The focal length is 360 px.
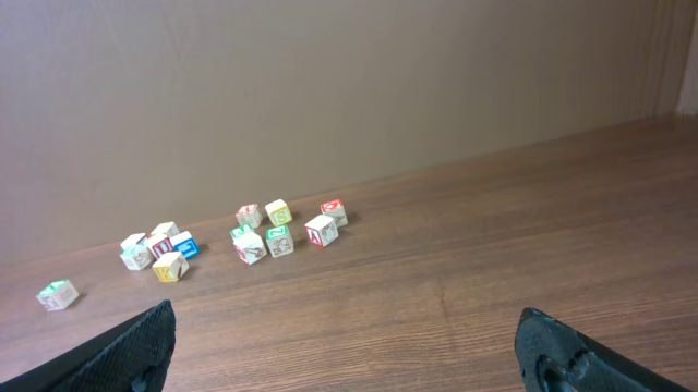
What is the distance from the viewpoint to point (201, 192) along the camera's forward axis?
63.6 cm

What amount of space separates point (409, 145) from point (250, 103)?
27.3 cm

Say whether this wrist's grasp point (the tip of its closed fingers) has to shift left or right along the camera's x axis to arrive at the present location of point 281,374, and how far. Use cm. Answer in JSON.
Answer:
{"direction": "left", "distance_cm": 5.6}

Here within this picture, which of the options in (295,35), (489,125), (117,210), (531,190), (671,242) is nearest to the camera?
(671,242)

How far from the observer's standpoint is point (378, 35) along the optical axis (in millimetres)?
532

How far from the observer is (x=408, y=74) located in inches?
21.96

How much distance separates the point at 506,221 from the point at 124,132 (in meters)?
0.60

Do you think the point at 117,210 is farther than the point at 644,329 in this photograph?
Yes

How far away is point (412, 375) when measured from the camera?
0.28 metres

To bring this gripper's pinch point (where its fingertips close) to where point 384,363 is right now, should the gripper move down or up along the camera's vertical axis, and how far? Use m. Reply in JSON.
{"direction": "down", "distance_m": 0.106}

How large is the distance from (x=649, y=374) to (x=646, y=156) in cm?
56.5

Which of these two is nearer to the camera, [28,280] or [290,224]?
[290,224]

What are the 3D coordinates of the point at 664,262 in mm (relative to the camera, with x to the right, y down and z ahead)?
(288, 62, 316)

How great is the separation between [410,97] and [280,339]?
0.41 m

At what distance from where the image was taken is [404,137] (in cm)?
60.2

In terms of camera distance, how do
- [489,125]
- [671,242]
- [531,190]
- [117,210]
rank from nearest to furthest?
1. [671,242]
2. [531,190]
3. [489,125]
4. [117,210]

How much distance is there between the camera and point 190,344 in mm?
369

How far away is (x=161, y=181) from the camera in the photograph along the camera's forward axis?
626 millimetres

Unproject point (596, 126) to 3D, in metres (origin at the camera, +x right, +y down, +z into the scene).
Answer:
(0.430, -0.117, 0.602)

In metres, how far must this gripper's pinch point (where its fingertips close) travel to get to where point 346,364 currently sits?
0.23

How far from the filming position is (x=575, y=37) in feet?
1.77

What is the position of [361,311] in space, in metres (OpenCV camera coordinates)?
(0.016, 0.117, 0.353)

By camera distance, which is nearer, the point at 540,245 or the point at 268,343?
the point at 268,343

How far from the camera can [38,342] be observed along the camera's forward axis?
0.44m

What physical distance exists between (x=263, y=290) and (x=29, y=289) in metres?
0.45

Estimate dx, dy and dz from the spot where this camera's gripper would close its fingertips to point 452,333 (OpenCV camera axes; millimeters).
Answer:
(92, 85, 209)

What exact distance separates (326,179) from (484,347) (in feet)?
1.33
